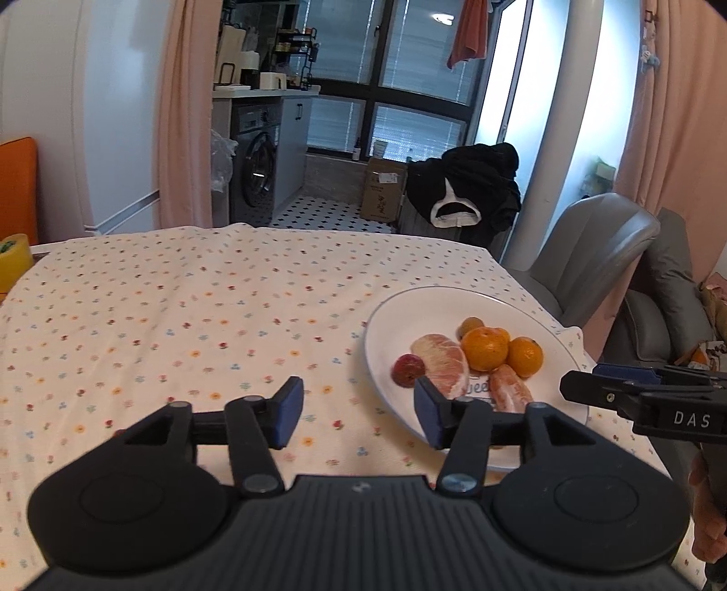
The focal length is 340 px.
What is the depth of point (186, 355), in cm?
25.9
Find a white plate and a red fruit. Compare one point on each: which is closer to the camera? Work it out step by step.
White plate: pixel (410, 314), depth: about 31.4 cm
Red fruit: pixel (407, 368), depth: about 25.8 cm
Comparison: 25.8 < 31.4
Answer: red fruit
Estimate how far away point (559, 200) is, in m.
1.070
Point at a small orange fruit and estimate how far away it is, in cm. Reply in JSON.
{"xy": [526, 353], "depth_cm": 28.1}
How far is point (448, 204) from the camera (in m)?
1.129
